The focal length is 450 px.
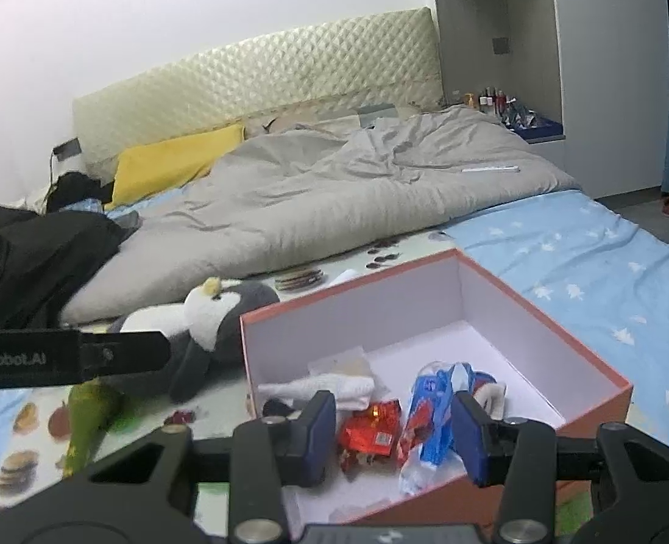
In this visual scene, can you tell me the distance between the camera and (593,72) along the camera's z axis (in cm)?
167.5

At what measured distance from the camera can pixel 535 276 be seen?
2.283 feet

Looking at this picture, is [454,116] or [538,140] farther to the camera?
[538,140]

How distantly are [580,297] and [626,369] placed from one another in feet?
0.574

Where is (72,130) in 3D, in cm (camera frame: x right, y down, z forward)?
(-138.1, -73.3, 199.3)

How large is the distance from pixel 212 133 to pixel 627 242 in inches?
70.05

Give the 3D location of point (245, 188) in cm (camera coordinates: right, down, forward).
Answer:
(-24.7, -22.9, 122.1)

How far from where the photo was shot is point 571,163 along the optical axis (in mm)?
1881

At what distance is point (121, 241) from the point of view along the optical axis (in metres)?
1.176

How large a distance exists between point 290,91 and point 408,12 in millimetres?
679

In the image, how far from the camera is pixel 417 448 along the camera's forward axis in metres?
0.407

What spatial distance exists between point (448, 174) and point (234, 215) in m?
0.537

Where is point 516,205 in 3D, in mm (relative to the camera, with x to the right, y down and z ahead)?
(409, -155, 959)

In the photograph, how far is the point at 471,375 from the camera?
16.98 inches

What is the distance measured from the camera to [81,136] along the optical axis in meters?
1.962

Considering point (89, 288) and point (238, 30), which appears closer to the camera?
point (89, 288)

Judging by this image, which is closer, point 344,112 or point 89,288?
point 89,288

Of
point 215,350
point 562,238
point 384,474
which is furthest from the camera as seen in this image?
point 562,238

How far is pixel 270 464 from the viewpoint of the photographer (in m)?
0.075

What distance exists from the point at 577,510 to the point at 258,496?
39.4 centimetres

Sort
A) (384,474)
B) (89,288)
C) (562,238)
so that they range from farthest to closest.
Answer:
(89,288) → (562,238) → (384,474)

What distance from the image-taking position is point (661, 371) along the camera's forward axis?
0.443m

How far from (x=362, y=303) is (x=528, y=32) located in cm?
189.4
